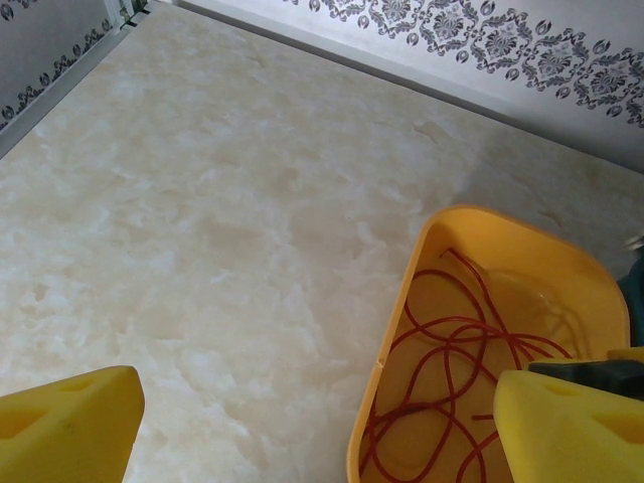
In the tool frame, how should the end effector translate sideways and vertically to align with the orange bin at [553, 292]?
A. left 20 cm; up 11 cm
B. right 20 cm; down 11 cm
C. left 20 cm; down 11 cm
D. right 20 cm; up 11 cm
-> B
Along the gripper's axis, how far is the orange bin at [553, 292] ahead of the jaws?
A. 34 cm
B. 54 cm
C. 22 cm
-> C
